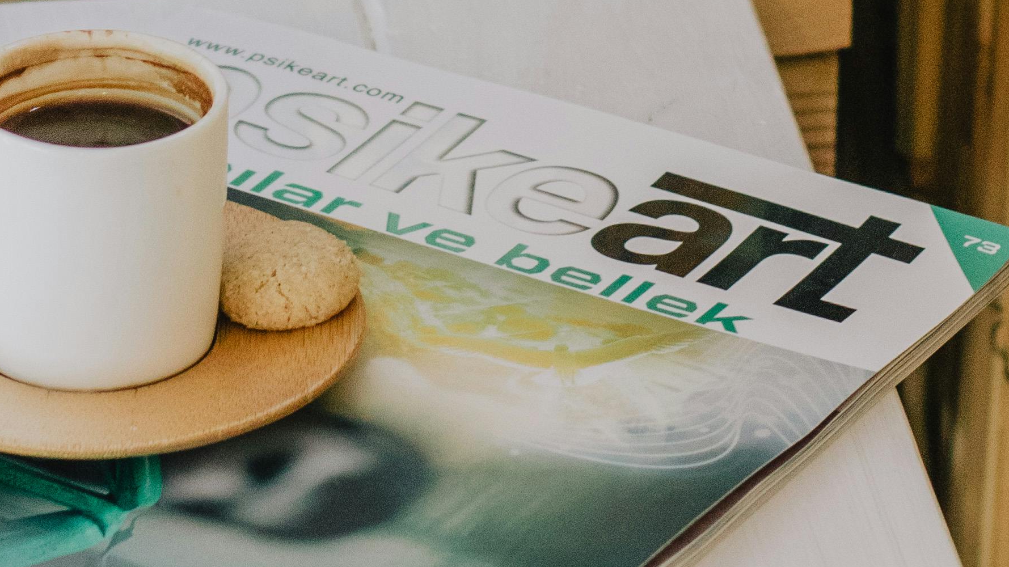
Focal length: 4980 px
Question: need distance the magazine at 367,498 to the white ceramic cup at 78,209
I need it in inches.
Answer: 3.3 in

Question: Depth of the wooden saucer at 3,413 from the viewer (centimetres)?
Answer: 103.4 cm

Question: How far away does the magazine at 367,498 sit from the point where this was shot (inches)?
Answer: 40.3 in

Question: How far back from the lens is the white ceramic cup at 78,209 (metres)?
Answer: 1.022 m

